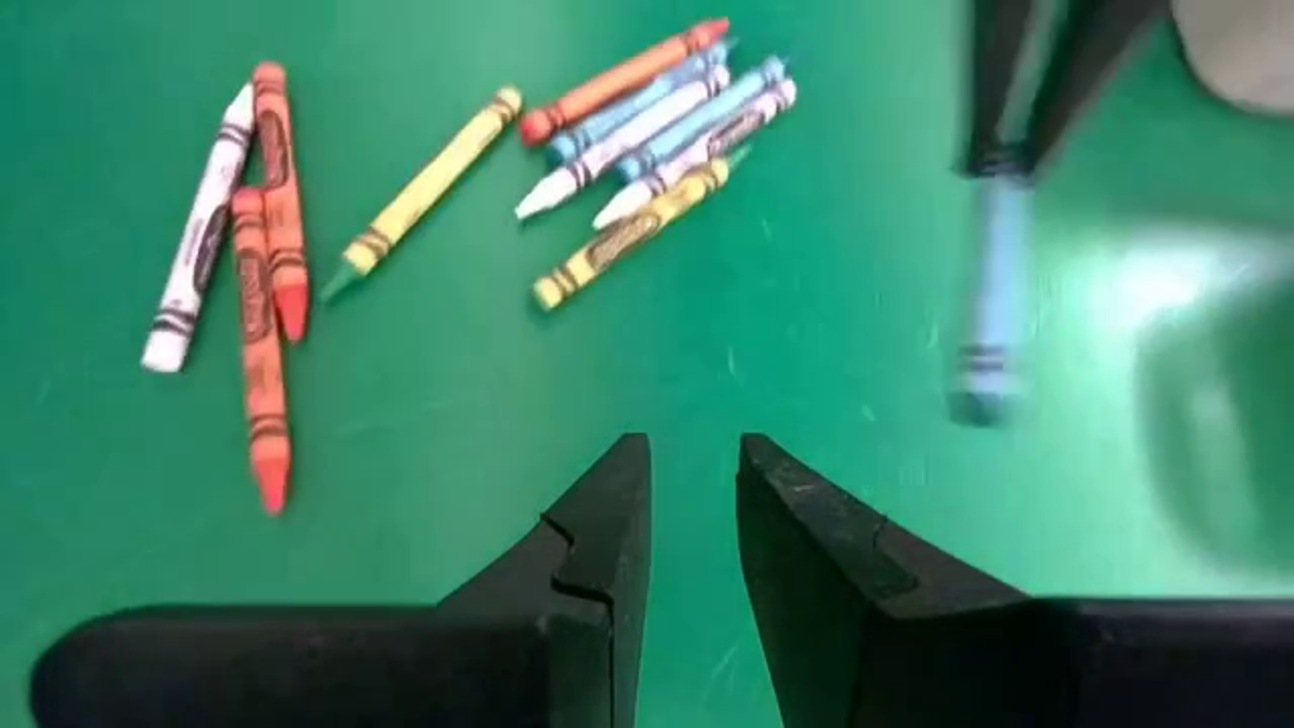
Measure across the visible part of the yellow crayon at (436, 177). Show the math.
True span: about 8.9 cm
Edge pixels: (323, 296), (519, 91)
Span in the image = sqrt((519 - 323)^2 + (296 - 91)^2) = 284 px
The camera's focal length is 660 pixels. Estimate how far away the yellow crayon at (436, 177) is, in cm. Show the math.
Depth = focal length * true span / span in the image = 660 * 8.9 / 284 = 20.7 cm
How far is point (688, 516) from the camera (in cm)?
17.5
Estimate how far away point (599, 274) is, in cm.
19.7
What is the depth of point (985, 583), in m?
0.061
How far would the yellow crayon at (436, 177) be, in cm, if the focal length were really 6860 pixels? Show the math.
Depth = focal length * true span / span in the image = 6860 * 8.9 / 284 = 215.0 cm
